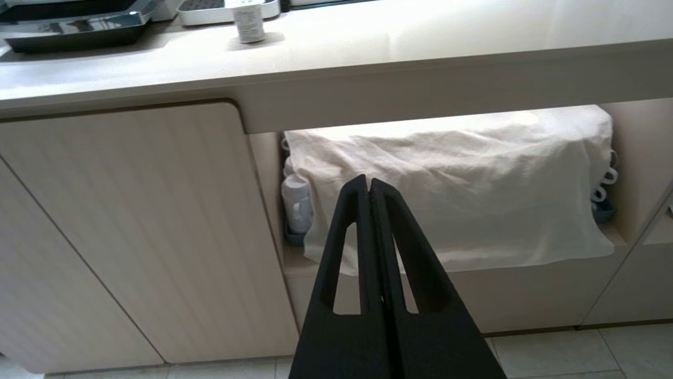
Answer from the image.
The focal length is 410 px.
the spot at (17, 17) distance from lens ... 69.7 cm.
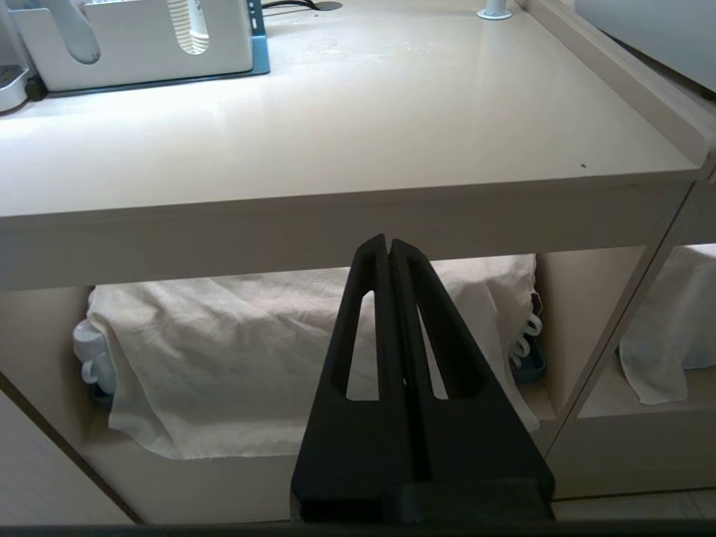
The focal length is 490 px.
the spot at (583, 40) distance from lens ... 66.2 cm.
